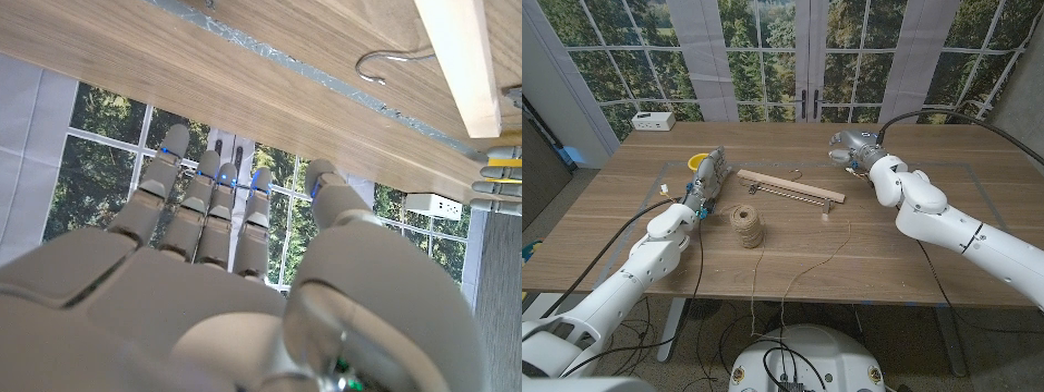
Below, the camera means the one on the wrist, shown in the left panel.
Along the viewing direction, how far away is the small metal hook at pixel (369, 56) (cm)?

roughly 24.7 centimeters

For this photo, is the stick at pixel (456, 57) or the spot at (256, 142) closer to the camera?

the stick at pixel (456, 57)

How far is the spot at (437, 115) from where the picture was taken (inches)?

roughly 13.0 inches

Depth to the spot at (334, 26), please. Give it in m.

roughly 0.221 meters

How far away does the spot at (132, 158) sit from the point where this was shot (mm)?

roughly 436 millimeters

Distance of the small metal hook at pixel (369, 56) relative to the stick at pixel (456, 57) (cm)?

roughly 6.7 centimeters

